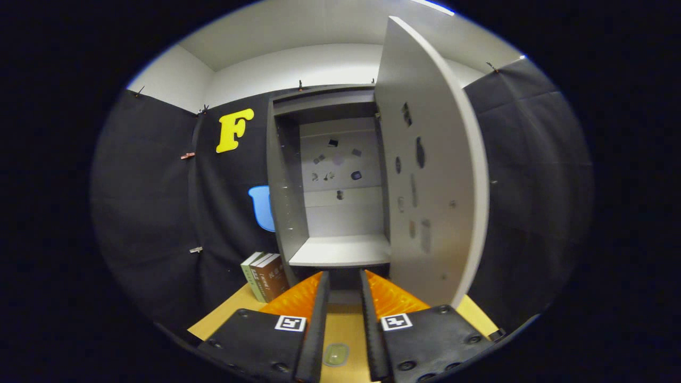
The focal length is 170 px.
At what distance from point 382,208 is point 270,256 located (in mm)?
548

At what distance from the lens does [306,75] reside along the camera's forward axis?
849 millimetres

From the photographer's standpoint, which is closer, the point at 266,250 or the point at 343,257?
the point at 343,257

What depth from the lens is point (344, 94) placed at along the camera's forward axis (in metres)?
0.488

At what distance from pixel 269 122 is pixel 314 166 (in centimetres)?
34.6

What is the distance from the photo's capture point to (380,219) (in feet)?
2.548

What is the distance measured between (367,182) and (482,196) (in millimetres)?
653

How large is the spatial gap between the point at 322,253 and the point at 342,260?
0.303 feet

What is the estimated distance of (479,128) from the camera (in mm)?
726

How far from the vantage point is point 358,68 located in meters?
0.865

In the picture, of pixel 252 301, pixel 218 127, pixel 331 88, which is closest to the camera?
pixel 331 88

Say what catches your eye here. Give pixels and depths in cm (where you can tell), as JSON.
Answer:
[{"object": "grey cabinet", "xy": [284, 201], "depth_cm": 54.5}, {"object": "wooden table", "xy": [226, 314]}, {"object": "inner shelf", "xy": [340, 251], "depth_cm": 59.0}]

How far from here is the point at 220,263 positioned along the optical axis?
2.836 ft

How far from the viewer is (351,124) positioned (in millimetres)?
733

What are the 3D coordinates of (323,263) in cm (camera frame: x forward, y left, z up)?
(51.0, 6.6, -23.2)

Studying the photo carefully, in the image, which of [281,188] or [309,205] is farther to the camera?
[309,205]

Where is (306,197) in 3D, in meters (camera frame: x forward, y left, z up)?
(0.773, 0.172, 0.007)

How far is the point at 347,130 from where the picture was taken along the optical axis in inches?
29.05
